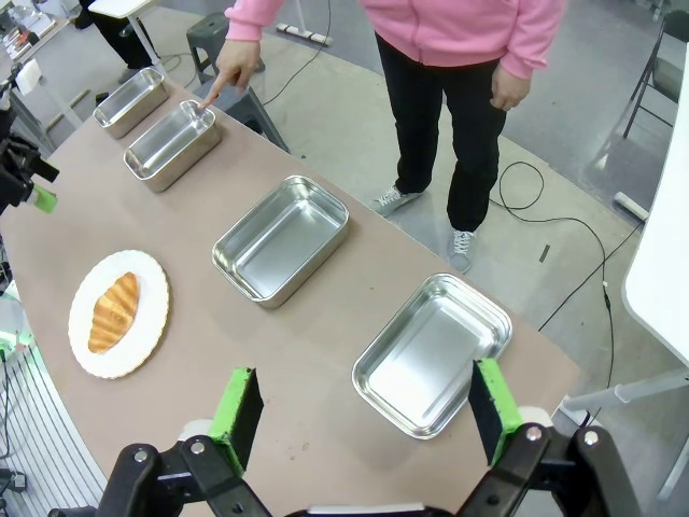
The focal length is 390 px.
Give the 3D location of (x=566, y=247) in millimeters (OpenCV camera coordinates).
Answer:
(938, -82, 1463)

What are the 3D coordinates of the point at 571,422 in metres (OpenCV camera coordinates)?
(0.817, 0.565, 1.162)

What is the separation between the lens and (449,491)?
0.41m

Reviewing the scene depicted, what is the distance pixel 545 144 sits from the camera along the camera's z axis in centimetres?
169.6

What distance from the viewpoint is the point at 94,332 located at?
53.2 centimetres

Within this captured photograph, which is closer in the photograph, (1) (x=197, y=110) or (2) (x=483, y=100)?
(1) (x=197, y=110)

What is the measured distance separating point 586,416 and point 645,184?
1.22 metres

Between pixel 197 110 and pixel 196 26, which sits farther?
pixel 196 26

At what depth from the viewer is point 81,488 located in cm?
57.2

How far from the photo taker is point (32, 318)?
60.0 centimetres

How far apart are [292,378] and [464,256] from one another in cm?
112.3

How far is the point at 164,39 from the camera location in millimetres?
2769

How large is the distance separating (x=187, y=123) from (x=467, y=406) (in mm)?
734

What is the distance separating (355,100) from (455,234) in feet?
3.32

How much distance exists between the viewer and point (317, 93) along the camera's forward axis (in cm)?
207.5

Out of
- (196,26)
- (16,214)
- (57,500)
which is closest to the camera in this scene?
(57,500)

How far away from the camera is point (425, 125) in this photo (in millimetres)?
1169

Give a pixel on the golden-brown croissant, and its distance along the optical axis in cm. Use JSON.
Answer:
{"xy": [112, 310], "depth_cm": 52.7}
